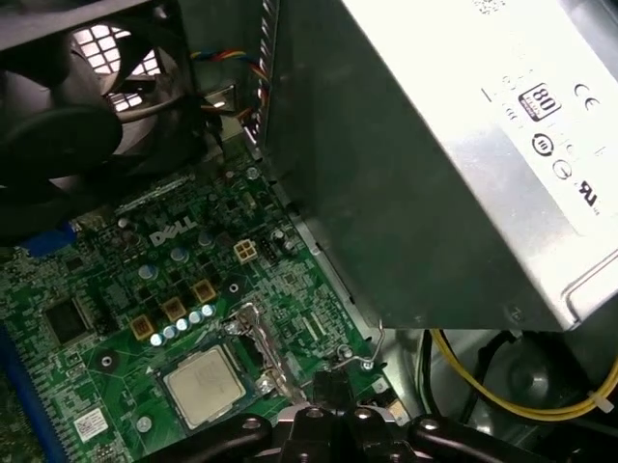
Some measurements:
**What's the camera depth reading for the green motherboard at pixel (117, 275), in inches?**
8.3 inches

**what's the real distance the small silvery square cpu at pixel (204, 387) to the green motherboard at pixel (117, 275)
(Unit: inches)**
3.1 inches

**please estimate depth for the small silvery square cpu at pixel (204, 387)
(Unit: inches)**
7.8 inches

**As seen in the photo, which lies farther from the camera: the spot at pixel (167, 441) or the spot at pixel (369, 115)?**
the spot at pixel (167, 441)

**From the camera, how far is the spot at pixel (599, 431), in inches?**
8.3 inches

